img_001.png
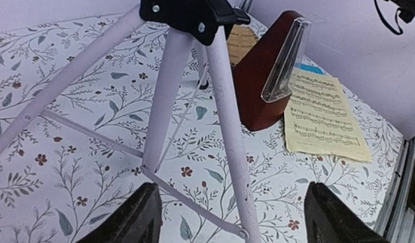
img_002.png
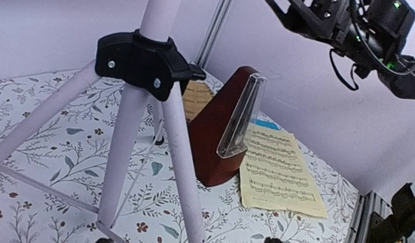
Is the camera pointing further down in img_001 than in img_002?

yes

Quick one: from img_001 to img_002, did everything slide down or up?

down

